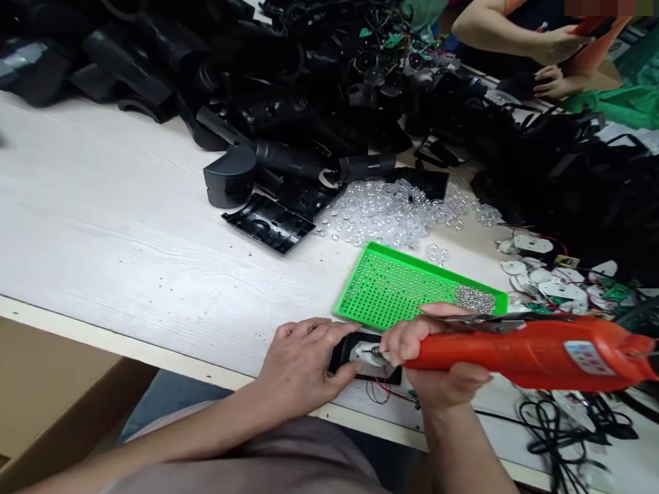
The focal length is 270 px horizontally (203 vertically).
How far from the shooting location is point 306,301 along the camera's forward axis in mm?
369

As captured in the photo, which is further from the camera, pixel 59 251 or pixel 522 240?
pixel 522 240

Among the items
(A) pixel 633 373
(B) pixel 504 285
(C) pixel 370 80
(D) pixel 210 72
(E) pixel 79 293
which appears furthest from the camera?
(C) pixel 370 80

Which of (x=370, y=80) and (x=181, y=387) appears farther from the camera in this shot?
(x=370, y=80)

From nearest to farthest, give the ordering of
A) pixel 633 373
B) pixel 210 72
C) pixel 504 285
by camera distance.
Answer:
pixel 633 373
pixel 210 72
pixel 504 285

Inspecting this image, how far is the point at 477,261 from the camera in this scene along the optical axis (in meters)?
0.486

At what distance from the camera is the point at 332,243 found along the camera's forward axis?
0.423m

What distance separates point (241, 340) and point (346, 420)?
170 mm

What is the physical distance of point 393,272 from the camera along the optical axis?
0.416 meters

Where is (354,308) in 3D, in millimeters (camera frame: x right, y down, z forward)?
(35, 112, 373)

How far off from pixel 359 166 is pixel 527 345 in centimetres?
38.0

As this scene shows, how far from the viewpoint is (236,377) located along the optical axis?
301mm

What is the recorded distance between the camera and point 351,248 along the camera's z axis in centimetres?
42.8

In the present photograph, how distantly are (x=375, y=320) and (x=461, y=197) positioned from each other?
38.5cm

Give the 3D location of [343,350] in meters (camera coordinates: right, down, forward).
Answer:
(0.017, 0.164, 0.323)

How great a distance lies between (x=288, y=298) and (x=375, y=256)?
0.155m

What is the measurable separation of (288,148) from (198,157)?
0.157 metres

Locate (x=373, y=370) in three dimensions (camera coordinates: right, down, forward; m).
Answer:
(0.051, 0.191, 0.318)

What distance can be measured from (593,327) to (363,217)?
33.1 cm

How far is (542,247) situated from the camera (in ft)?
1.585

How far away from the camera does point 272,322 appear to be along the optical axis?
34.3cm

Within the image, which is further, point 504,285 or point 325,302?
point 504,285

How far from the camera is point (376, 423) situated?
0.322 m
